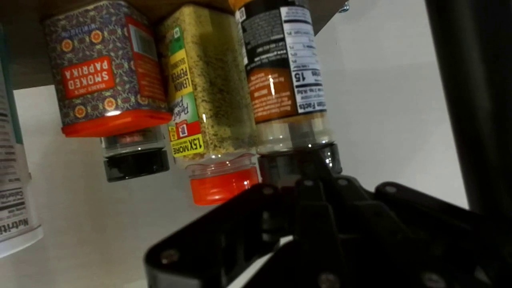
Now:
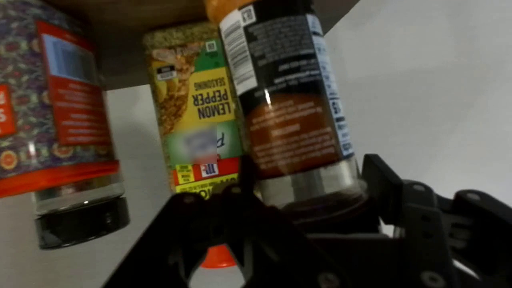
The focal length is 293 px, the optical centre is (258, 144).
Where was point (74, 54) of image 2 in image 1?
[144, 38]
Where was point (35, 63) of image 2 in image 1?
[126, 43]
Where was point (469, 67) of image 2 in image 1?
hidden
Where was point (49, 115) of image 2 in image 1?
[134, 76]
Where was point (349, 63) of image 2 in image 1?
[343, 54]
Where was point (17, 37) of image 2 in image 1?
[115, 26]
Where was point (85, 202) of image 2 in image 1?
[139, 149]
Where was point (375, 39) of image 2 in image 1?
[367, 33]
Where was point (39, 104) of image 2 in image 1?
[129, 69]
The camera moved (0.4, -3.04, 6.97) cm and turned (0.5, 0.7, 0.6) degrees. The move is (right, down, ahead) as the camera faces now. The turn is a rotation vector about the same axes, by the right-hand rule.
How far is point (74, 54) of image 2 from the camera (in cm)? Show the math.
In image 1: (144, 38)
Lens distortion: small
Without the rotation = (144, 38) rotated by (-0.5, -0.7, -0.6) degrees = (139, 42)
Disparity in x = 139 - 74 = 65 px
Pixels from centre = 139 - 258 = -119 px
Depth = (focal length * move right - pixels from centre * move ahead) / disparity = (293 * 0.4 - (-119) * 6.97) / 65 = (117.2 - (-829.43)) / 65 = 946.63 / 65 = 14.6 cm
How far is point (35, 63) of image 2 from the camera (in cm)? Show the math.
In image 1: (126, 43)
Lens distortion: small
Without the rotation = (126, 43) rotated by (-0.5, -0.7, -0.6) degrees = (121, 47)
Disparity in x = 121 - 35 = 86 px
Pixels from centre = 121 - 258 = -137 px
Depth = (focal length * move right - pixels from centre * move ahead) / disparity = (293 * 0.4 - (-137) * 6.97) / 86 = (117.2 - (-954.89)) / 86 = 1072.09 / 86 = 12.5 cm
